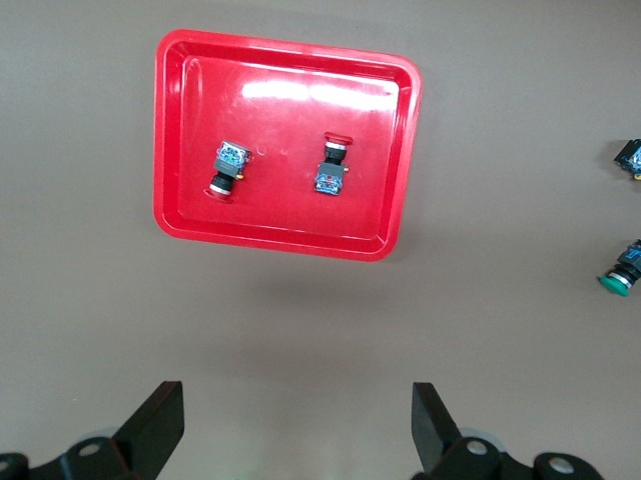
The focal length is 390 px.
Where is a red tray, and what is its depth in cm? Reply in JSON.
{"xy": [263, 95], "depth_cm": 51.2}
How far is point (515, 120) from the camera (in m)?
0.51
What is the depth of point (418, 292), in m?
0.57
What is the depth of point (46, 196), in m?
0.55
